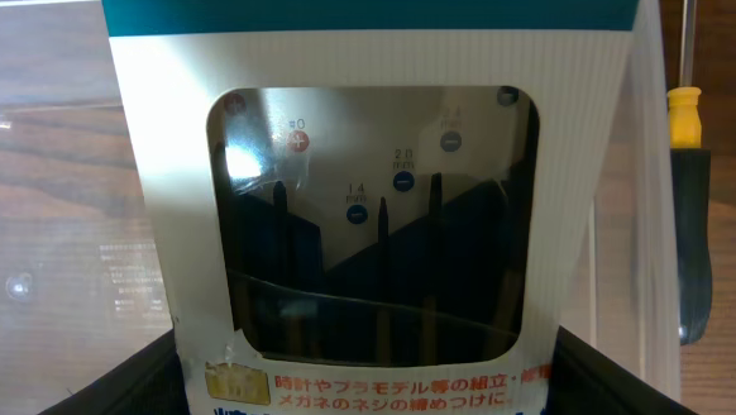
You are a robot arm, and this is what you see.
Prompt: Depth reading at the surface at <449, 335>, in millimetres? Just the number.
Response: 78

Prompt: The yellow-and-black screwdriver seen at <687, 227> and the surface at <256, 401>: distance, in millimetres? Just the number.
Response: 171

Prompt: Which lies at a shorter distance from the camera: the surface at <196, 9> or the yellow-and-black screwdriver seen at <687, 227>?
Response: surface at <196, 9>

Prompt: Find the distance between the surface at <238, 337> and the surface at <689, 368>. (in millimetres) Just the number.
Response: 196

